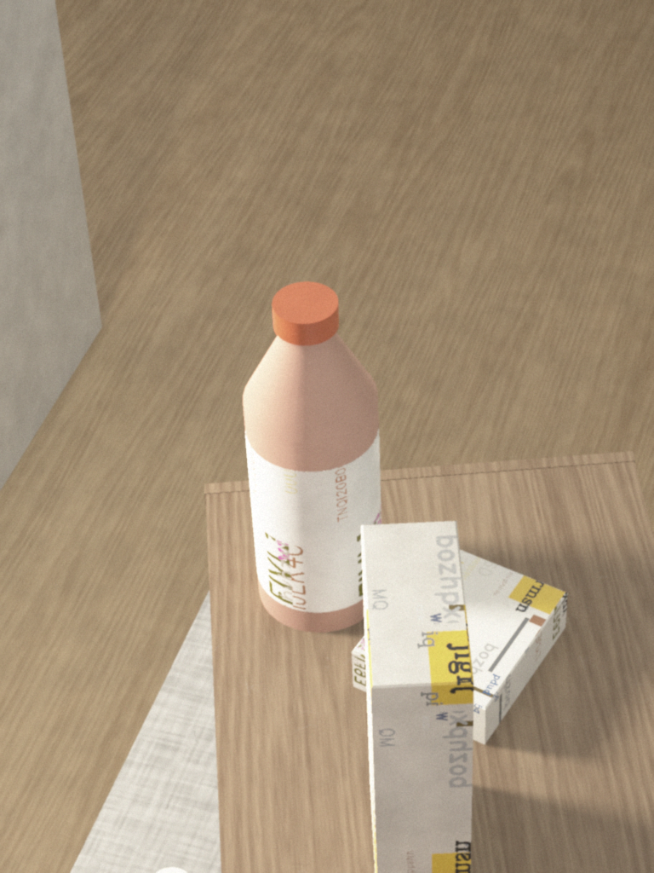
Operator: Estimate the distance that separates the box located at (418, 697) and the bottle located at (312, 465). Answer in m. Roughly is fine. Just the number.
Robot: 0.2
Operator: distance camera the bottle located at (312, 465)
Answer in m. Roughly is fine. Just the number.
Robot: 1.0
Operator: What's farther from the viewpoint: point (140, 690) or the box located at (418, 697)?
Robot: point (140, 690)
